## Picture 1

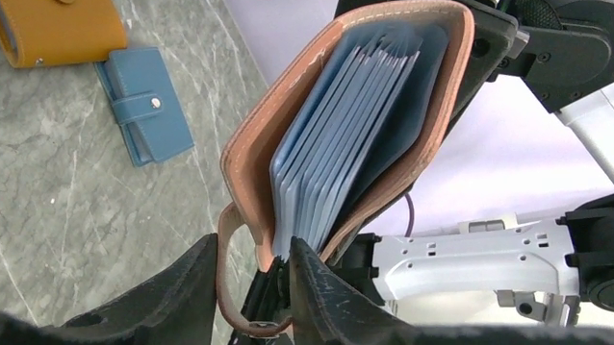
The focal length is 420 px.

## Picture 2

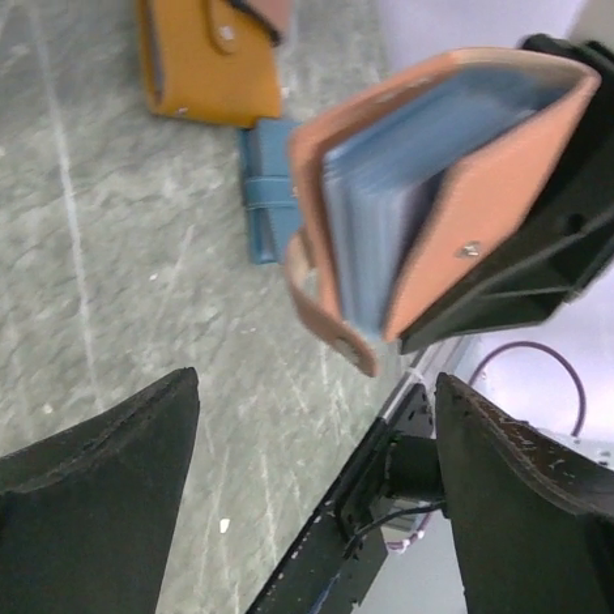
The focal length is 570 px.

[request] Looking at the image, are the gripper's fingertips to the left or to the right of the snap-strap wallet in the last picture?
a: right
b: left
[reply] b
